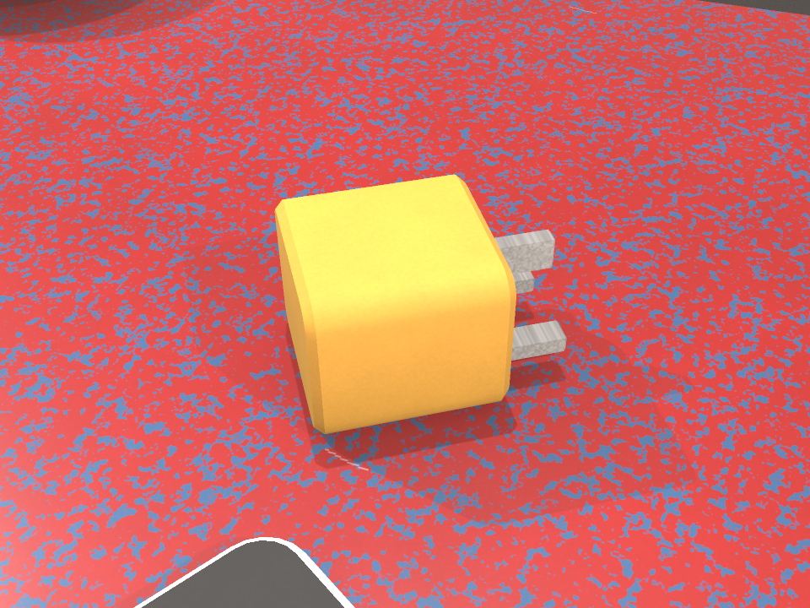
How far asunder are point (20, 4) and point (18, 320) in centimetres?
19.1

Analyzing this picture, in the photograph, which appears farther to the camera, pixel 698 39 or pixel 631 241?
pixel 698 39

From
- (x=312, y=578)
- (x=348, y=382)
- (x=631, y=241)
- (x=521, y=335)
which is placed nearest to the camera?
(x=312, y=578)

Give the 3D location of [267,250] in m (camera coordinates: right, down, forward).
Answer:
(-0.037, -0.014, 0.277)

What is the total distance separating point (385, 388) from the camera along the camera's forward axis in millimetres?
217

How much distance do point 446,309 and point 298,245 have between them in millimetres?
35

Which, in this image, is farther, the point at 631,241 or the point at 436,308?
the point at 631,241

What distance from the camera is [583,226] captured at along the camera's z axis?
0.932 feet

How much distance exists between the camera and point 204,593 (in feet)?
0.61

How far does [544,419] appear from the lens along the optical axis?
9.04 inches

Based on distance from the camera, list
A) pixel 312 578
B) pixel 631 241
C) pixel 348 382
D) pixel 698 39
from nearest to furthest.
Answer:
pixel 312 578, pixel 348 382, pixel 631 241, pixel 698 39

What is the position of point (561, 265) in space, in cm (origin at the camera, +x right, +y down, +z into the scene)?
(4.1, -1.0, 27.1)

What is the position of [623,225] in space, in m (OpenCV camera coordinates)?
(0.061, -0.022, 0.284)

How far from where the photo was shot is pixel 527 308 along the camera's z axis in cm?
25.8

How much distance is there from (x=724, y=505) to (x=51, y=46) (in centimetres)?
28.3

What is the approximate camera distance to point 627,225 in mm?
284

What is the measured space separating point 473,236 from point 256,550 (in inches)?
3.08

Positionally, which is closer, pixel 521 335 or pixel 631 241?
pixel 521 335

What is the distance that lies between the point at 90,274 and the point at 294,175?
2.68 inches

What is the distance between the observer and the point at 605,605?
19.3 cm

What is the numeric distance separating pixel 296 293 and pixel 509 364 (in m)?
0.05

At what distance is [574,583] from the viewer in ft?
0.65

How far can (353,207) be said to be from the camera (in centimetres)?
22.7
